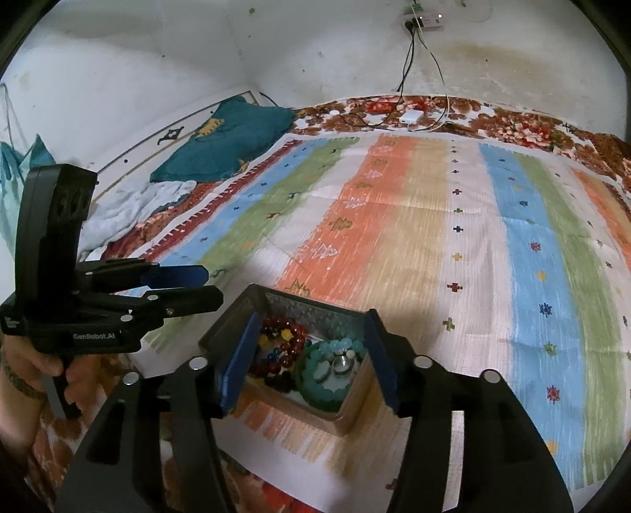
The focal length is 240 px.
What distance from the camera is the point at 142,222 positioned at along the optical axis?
0.592m

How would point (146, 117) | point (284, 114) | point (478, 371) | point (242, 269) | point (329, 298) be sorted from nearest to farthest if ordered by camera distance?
1. point (478, 371)
2. point (329, 298)
3. point (242, 269)
4. point (146, 117)
5. point (284, 114)

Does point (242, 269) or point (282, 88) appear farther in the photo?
point (282, 88)

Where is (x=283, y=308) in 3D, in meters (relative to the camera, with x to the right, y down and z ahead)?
(-0.032, 0.051, 0.247)

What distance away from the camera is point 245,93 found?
1.069m

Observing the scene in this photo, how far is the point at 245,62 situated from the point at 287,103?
15.21 inches

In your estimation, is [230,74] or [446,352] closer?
[446,352]

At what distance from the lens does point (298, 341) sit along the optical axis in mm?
242

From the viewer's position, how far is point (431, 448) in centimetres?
3.9

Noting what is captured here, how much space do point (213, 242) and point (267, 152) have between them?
510mm

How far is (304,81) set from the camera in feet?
3.282

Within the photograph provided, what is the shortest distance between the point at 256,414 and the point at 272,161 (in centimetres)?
72.4

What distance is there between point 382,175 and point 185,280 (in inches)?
17.91

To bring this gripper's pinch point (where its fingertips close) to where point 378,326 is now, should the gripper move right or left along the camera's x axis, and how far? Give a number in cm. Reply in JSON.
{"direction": "right", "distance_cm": 2.7}

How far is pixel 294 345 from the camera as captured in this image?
240 mm

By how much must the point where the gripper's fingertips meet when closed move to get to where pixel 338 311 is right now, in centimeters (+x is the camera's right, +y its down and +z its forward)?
(2.0, 1.0, 7.8)

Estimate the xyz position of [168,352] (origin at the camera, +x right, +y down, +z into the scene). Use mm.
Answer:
(-196, 125, 265)

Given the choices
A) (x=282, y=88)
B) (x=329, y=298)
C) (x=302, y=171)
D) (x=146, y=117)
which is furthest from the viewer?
(x=282, y=88)

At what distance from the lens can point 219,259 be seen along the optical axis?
401 mm

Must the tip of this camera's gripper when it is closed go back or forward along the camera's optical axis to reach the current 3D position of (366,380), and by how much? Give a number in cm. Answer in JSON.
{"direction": "forward", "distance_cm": 4.2}

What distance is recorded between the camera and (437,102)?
75.5cm

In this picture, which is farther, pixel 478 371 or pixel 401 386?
pixel 478 371

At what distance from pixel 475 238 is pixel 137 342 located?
395 millimetres

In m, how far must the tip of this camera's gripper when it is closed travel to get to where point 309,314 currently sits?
0.102

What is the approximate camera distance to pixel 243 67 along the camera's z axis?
40.09 inches

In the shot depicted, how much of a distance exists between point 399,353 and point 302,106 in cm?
134.6

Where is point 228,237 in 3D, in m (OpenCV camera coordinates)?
(-0.169, -0.041, 0.452)
